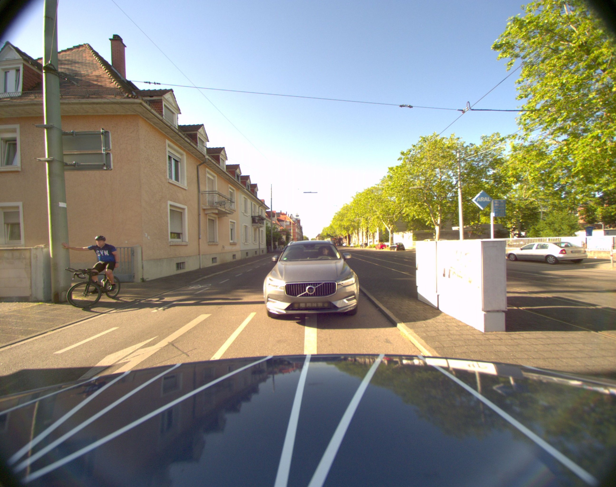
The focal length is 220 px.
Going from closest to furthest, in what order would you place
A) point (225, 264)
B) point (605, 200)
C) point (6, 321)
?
point (6, 321) → point (225, 264) → point (605, 200)

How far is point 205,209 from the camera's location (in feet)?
47.4

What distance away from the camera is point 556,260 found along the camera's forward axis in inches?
531

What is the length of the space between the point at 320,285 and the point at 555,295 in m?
6.59

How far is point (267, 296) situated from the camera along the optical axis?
4068mm

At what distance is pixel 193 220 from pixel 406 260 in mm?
15441

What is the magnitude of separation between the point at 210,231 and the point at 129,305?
10.2m

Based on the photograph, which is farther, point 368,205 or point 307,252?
point 368,205

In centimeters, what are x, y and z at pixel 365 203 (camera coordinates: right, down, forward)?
(1192, -899, 4610)

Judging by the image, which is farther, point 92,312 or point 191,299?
point 191,299

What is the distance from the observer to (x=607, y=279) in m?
7.98

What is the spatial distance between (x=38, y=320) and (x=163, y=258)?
578 cm

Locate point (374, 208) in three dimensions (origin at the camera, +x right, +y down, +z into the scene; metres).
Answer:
(13.31, -7.53, 44.03)

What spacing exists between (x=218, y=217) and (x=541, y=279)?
18.3m

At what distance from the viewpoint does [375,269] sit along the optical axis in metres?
12.1

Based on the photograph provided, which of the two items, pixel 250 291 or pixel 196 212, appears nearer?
pixel 250 291

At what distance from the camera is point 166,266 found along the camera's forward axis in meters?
10.7

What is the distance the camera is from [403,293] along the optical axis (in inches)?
253

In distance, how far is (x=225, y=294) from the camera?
757 centimetres

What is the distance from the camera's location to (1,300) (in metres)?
5.81

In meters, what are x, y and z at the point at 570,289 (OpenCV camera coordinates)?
(7.78, 1.28, 6.44)

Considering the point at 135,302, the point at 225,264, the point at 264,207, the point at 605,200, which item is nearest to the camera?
the point at 135,302

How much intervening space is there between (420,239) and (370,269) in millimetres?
36800
